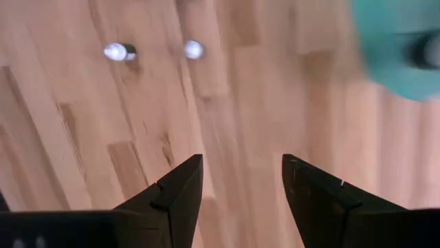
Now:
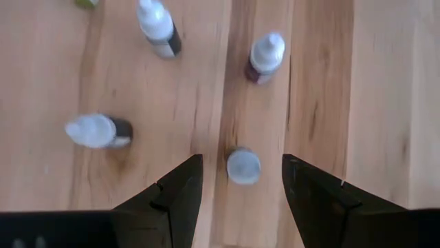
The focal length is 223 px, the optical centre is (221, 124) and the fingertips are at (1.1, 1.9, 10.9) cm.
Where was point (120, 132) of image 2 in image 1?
[129, 51]
